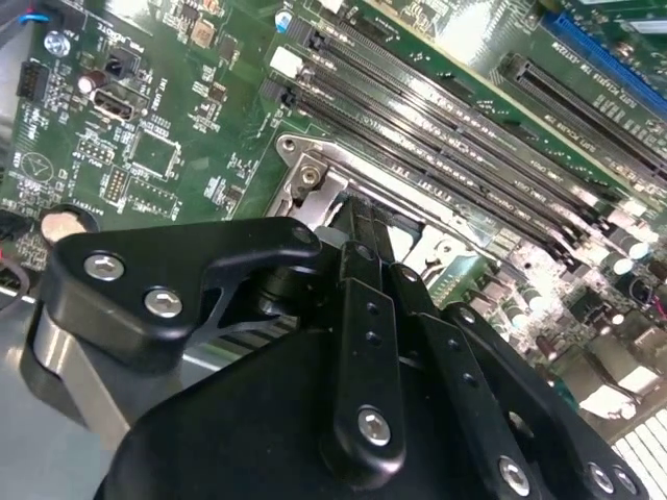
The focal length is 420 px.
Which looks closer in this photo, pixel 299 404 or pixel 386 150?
pixel 299 404

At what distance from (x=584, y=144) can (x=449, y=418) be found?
14.5cm

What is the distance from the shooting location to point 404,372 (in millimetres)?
89

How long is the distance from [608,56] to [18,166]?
0.226 meters

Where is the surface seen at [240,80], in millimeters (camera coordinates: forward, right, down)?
(152, -34, -62)

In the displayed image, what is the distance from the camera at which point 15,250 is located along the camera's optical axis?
0.604ft

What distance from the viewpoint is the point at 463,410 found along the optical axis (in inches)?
2.89

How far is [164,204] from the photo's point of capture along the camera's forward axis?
0.175 metres

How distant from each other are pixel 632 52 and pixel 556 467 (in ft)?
0.410

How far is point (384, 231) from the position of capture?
149mm

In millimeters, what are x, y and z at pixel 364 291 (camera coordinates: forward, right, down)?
(97, 8, 10)

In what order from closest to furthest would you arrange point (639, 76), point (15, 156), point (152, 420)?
1. point (152, 420)
2. point (639, 76)
3. point (15, 156)

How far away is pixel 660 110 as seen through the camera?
6.21 inches

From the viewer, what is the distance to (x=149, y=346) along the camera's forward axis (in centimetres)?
6.5

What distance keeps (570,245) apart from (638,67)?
7.4 centimetres

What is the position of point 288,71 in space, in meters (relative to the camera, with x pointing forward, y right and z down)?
(0.134, -0.014, -0.057)

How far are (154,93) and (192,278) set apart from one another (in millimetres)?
107

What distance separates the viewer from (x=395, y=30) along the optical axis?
12.1 cm

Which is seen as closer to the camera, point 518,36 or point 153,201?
point 518,36

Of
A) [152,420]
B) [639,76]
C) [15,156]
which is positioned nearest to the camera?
[152,420]

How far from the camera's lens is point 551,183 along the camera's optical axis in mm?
172

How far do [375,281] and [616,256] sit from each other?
0.144 metres

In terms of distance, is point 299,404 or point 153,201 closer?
point 299,404
